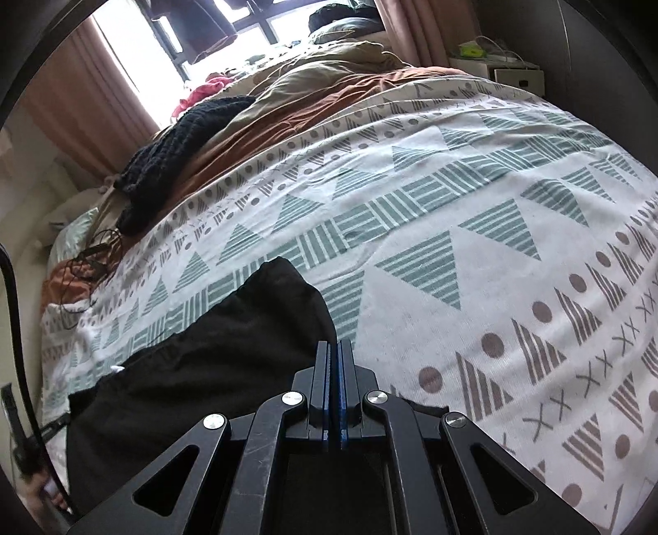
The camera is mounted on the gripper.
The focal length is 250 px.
What distance is the spot at <500, 194> from the camera at? Reply in plain English.
The spot at <500, 194> is at a depth of 190 millimetres.

camera to the spot at <422, 398> distance pls
Reply in plain English.
The camera is separated from the spot at <422, 398> by 128 millimetres.

What is the direct line distance between the spot at <478, 249> and the spot at <422, 398>? Reply in plain English.
A straight line from the spot at <478, 249> to the spot at <422, 398> would be 118 millimetres long.

